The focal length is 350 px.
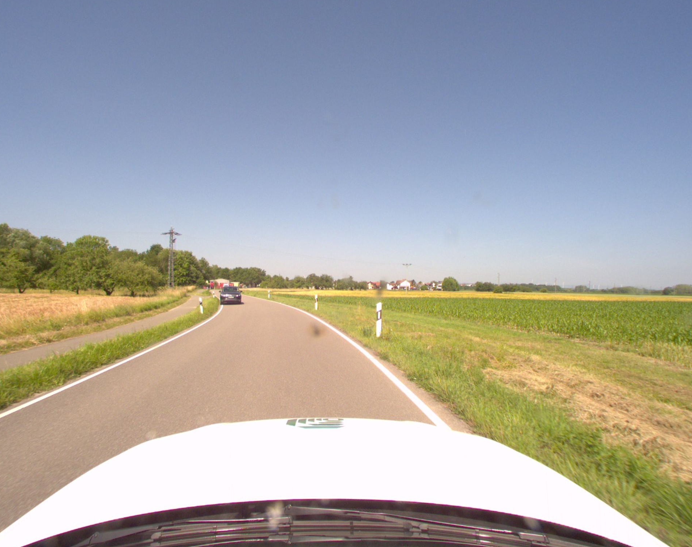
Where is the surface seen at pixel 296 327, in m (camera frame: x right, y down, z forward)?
(-1.92, 2.01, 13.01)

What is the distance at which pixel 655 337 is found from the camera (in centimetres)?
1447

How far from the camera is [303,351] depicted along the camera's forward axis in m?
8.16

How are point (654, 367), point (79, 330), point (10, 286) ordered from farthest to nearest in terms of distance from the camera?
point (10, 286) > point (79, 330) > point (654, 367)

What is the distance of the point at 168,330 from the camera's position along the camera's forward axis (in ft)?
40.0

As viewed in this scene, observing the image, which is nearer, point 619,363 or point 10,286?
point 619,363

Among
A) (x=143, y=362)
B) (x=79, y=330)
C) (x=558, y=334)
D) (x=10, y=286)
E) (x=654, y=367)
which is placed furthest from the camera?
(x=10, y=286)

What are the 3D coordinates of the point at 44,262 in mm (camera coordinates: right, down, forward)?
(-63786, -2334, 67893)

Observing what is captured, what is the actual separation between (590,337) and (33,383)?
18.6 metres

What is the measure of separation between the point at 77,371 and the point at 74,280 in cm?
4579

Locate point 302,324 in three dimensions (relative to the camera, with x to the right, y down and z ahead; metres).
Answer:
(-1.83, 2.04, 14.00)

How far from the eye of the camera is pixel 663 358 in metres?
11.5

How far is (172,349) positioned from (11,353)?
4.82 metres

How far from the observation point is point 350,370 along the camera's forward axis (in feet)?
20.7

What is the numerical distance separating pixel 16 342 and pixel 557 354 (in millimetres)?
16805

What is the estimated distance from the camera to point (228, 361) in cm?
705

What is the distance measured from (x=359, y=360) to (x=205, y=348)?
14.0ft

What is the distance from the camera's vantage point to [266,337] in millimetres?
10633

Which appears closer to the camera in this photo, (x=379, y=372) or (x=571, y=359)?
(x=379, y=372)

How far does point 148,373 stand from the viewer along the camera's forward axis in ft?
19.9

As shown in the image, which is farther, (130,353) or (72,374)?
(130,353)

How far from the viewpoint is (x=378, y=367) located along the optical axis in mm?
6587

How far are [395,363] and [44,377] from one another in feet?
20.5
